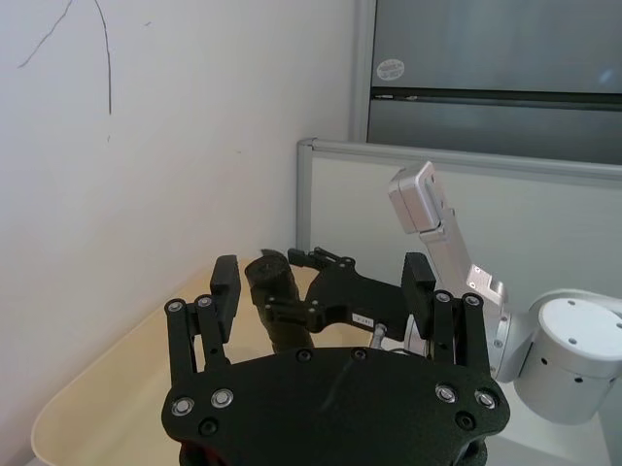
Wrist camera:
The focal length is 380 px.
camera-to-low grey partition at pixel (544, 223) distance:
692 millimetres.
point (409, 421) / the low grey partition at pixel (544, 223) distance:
717 millimetres.
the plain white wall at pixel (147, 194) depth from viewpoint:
458 millimetres.
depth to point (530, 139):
1003 millimetres.
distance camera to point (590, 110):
935 millimetres.
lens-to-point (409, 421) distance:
101 millimetres.
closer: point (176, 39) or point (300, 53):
Point (176, 39).
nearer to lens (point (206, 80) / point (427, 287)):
Point (427, 287).
